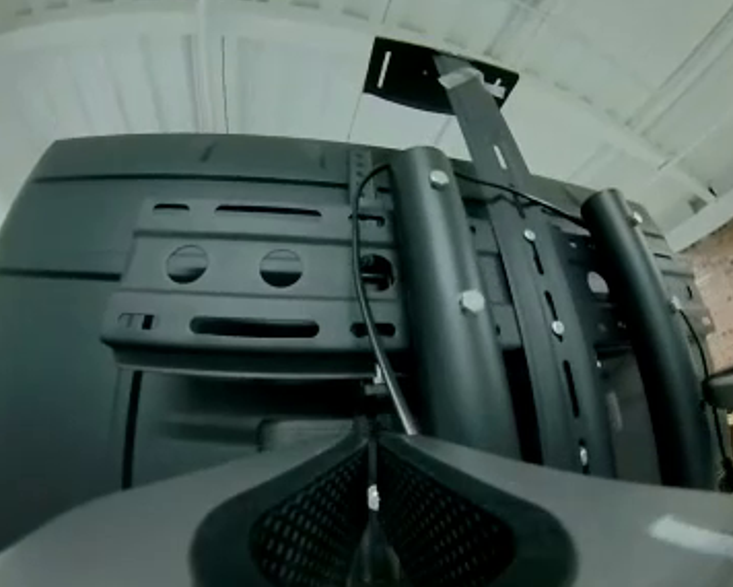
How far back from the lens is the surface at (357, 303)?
roughly 0.205 metres
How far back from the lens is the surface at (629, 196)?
roughly 2.292 metres
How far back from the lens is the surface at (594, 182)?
roughly 2.174 metres
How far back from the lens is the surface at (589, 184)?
roughly 2.195 metres
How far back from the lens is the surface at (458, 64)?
roughly 0.388 metres
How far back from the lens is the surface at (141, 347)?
roughly 0.167 metres
